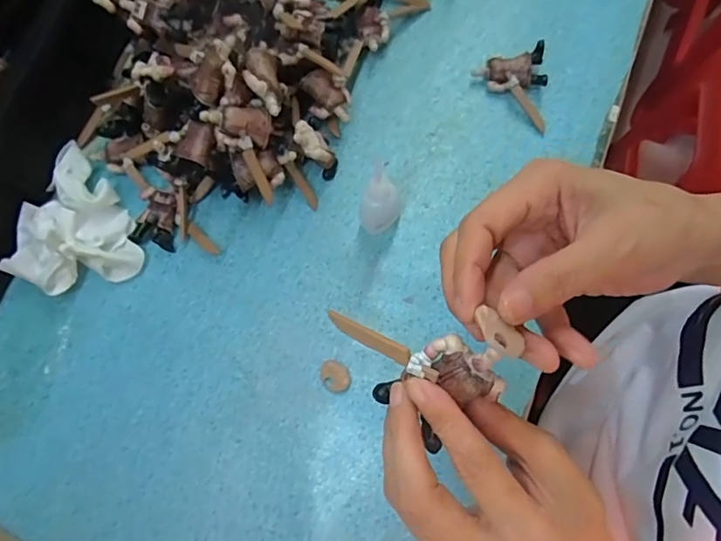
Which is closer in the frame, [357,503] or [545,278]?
[545,278]

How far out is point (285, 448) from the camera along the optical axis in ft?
1.182

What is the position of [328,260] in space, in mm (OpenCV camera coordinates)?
(-25, -8, 401)

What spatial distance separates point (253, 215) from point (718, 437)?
34.1 cm

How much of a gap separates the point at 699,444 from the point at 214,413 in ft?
1.008

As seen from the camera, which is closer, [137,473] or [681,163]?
[137,473]

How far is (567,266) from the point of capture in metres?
0.196

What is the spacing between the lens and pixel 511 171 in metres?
0.415

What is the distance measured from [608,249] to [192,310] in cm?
30.7

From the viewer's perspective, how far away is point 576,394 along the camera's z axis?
1.482 ft

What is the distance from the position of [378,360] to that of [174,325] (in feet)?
0.531

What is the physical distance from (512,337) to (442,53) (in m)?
0.337

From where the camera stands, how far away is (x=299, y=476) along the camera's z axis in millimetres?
353

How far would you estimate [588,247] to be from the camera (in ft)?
0.647

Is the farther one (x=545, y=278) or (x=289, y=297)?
(x=289, y=297)

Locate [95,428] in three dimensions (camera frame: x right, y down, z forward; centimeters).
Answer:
(-19.9, 11.9, 37.6)

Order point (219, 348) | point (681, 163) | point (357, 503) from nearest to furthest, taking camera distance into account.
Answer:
point (357, 503), point (219, 348), point (681, 163)

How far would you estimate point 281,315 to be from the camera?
0.391 meters

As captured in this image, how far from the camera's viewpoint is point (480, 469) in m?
0.192

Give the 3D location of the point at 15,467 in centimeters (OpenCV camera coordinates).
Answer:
(-25.5, 14.6, 37.1)

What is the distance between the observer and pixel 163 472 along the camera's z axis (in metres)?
0.364

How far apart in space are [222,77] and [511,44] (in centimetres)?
26.1

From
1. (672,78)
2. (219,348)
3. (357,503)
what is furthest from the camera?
(672,78)
